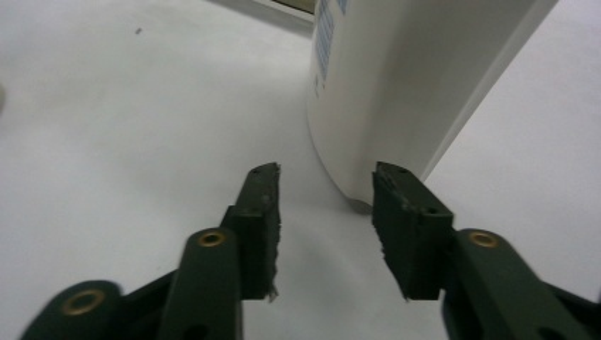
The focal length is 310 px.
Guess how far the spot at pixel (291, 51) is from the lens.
It's 208 millimeters away.
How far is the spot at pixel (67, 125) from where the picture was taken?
Around 176 millimeters.
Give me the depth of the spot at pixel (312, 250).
About 143 millimeters from the camera.
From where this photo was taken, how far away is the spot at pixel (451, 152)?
Its depth is about 170 millimeters.
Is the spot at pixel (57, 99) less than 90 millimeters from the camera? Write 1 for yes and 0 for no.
0
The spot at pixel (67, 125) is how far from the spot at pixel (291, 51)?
~143 millimeters
